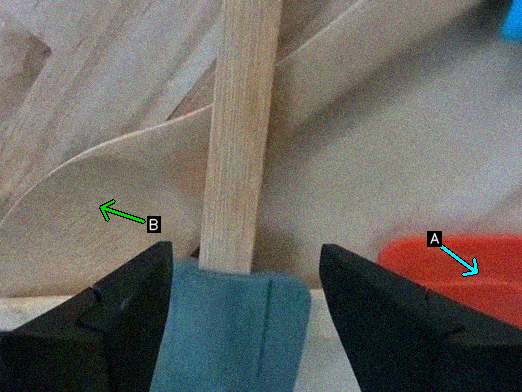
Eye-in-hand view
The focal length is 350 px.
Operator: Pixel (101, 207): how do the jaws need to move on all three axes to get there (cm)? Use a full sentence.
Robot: Getting the fingertips onto pixel (101, 207) requires moving 5.3 cm to the left, 0.6 cm up and 3.1 cm forward.
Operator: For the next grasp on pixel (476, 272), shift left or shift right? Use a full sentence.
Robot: From the hand's current position, pixel (476, 272) is to the right.
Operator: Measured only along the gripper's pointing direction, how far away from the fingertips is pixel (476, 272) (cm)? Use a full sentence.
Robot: Along the gripper's pointing direction, pixel (476, 272) lies ahead of the fingertips by 0.8 cm.
